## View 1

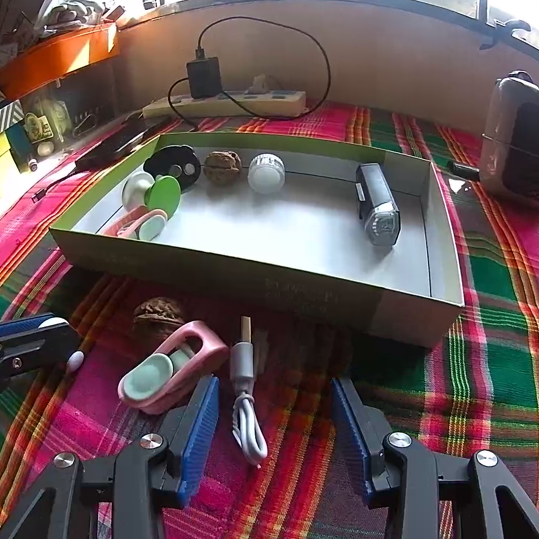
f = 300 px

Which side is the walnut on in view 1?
left
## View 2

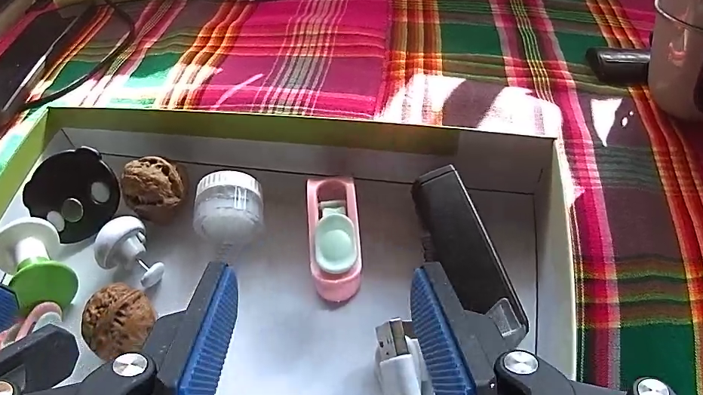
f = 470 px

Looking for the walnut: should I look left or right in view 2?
left
